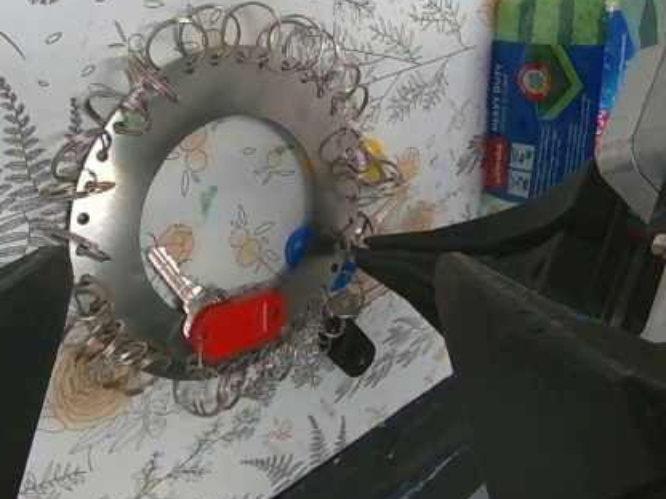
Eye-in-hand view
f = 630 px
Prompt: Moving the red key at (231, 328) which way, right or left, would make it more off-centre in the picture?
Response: left

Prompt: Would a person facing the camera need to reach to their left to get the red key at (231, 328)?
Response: no

